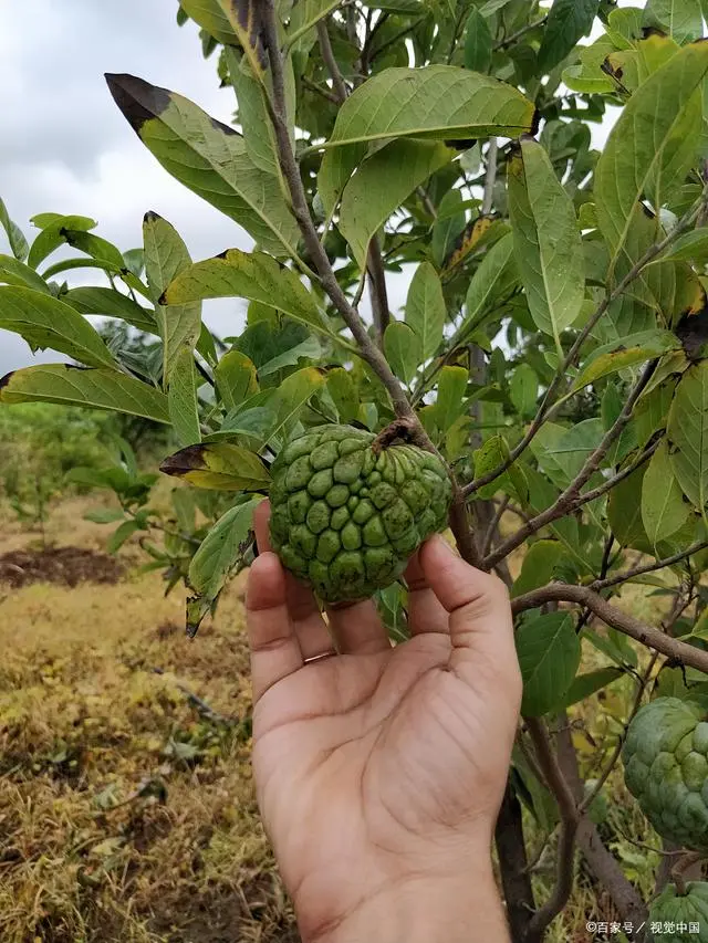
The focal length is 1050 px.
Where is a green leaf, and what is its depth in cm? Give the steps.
Position in the image: (417, 116)
Opposite edges: (329, 143), (519, 92)
Size in the image = sqrt((519 - 329)^2 + (143 - 92)^2) = 197 px
Physical size: about 8.5 cm
Distance from the camera = focal length * physical size / size in the image = 1050 * 8.5 / 197 = 45.3 cm
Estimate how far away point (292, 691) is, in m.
0.60
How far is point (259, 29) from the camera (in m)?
0.42
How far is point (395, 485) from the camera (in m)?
0.49
